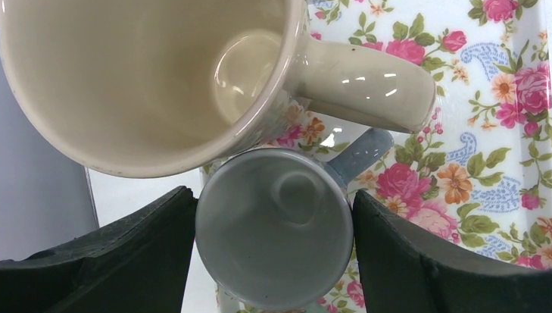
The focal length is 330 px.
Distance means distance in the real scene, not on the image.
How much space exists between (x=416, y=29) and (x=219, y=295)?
22.2 centimetres

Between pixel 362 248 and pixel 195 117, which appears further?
pixel 195 117

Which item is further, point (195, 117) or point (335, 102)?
point (195, 117)

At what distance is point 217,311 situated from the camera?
0.242 metres

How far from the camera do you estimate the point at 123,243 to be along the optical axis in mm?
84

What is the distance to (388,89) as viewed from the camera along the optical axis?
3.70 inches

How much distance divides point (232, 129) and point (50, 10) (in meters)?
0.076

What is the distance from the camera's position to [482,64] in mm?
195

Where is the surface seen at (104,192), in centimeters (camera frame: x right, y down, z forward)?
(-13.7, 2.9, 26.3)

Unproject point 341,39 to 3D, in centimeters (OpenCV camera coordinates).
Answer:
(4.3, -7.6, 21.2)

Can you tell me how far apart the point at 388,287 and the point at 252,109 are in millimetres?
55

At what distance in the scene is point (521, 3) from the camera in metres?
0.183

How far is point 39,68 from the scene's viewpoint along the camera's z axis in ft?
0.343

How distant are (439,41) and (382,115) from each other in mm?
133

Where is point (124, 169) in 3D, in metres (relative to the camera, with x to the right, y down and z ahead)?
(-0.043, 0.004, 0.094)

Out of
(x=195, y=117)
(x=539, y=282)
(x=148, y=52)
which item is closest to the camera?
(x=539, y=282)

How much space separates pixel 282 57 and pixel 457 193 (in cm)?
17.2

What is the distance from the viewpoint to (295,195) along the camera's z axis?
0.510 feet

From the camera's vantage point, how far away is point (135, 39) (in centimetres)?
13.7

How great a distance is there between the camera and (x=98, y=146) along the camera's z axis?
10.3cm

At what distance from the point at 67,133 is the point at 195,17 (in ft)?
0.291

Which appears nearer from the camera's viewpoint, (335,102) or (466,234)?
(335,102)

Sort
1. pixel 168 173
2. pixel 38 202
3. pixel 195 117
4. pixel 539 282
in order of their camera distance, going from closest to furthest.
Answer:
pixel 539 282 < pixel 168 173 < pixel 195 117 < pixel 38 202
